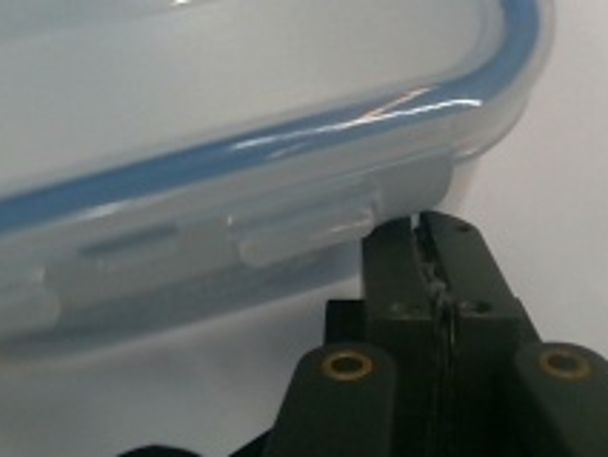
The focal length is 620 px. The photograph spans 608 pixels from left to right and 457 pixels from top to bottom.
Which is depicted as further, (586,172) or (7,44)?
(7,44)

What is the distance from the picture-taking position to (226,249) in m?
0.10

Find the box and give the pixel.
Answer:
(112,58)

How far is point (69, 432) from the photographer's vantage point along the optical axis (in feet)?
0.45

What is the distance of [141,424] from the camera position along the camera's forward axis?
0.450ft

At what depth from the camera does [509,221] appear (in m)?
0.14

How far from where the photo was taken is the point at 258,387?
0.14 m

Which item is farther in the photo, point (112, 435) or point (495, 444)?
point (112, 435)

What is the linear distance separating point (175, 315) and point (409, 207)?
6.0 centimetres

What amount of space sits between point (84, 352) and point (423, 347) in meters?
0.09

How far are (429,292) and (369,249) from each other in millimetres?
17

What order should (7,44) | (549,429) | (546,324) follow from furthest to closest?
(7,44), (546,324), (549,429)

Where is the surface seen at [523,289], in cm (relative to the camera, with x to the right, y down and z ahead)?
(5.0, 1.4, 13.8)

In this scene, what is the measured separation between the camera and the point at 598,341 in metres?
0.13

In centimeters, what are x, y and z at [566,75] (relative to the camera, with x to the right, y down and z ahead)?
(7.0, -4.0, 15.8)

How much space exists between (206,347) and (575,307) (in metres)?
0.08

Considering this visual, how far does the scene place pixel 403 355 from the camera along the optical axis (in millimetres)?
80

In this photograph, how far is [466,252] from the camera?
0.10 meters
